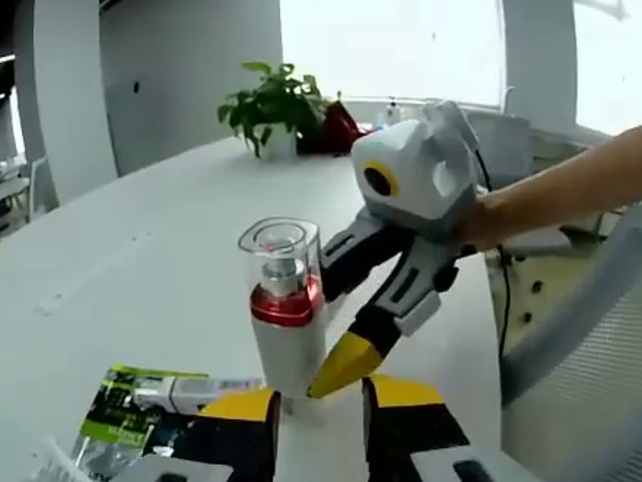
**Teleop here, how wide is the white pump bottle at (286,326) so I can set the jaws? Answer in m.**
0.044 metres

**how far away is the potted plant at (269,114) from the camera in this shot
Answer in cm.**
93.5 centimetres

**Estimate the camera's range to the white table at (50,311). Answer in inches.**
13.6 inches

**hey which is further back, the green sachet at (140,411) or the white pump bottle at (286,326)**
The green sachet

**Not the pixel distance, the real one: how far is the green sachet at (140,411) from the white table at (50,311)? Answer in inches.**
10.9 inches

